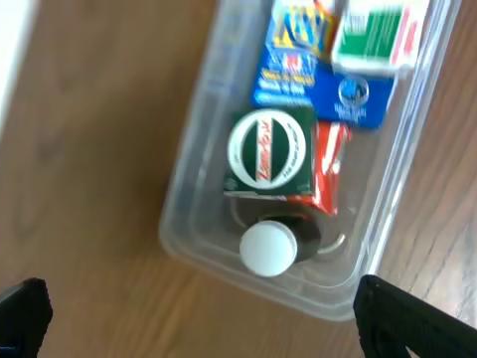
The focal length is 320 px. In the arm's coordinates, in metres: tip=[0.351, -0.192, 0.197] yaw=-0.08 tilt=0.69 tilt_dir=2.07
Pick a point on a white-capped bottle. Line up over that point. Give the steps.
White-capped bottle: pixel (268, 248)
Going straight down, the gripper lands at: (260, 257)
Offset right in the picture ~ 0.004 m
Offset up in the picture ~ 0.005 m
Picture right, in the arm's axes = (cos(yaw), sin(yaw)) = (cos(-0.08), sin(-0.08)) = (0.997, -0.080)
Picture up, in the arm's axes = (-sin(yaw), cos(yaw)) = (0.080, 0.997)
Move = offset right * picture right + offset up * picture up = 0.004 * (0.997, -0.080) + 0.005 * (0.080, 0.997) = (0.004, 0.005) m
Goal = tip + move = (0.351, -0.192) + (0.004, 0.005) = (0.355, -0.187) m
Distance to move = sqrt(0.004**2 + 0.005**2) = 0.006 m
Lined up already (within 0.02 m)? 0.006 < 0.02, so yes
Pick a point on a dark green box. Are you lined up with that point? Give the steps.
Dark green box: pixel (272, 149)
Going straight down, the gripper lands at: (260, 257)
Offset right in the picture ~ -0.001 m
Offset up in the picture ~ 0.068 m
Picture right, in the arm's axes = (cos(yaw), sin(yaw)) = (cos(-0.08), sin(-0.08)) = (0.997, -0.080)
Picture up, in the arm's axes = (-sin(yaw), cos(yaw)) = (0.080, 0.997)
Move = offset right * picture right + offset up * picture up = -0.001 * (0.997, -0.080) + 0.068 * (0.080, 0.997) = (0.004, 0.068) m
Goal = tip + move = (0.351, -0.192) + (0.004, 0.068) = (0.355, -0.124) m
Distance to move = sqrt(0.004**2 + 0.068**2) = 0.068 m
Lined up (within 0.02 m)? 0.068 >= 0.02, so no
